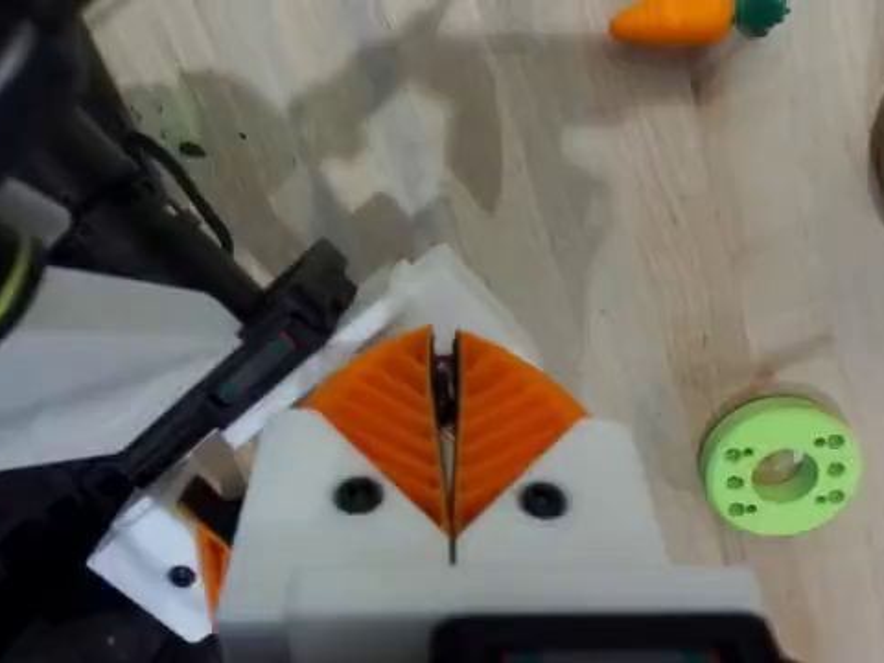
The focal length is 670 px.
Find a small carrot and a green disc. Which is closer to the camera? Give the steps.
Small carrot: at (673, 28), depth ≈ 31.6 cm
Green disc: at (779, 453), depth ≈ 41.4 cm
Comparison: 31.6 < 41.4
Closer: small carrot
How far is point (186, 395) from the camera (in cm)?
20.1
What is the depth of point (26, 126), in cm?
7.8
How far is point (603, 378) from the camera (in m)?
0.405
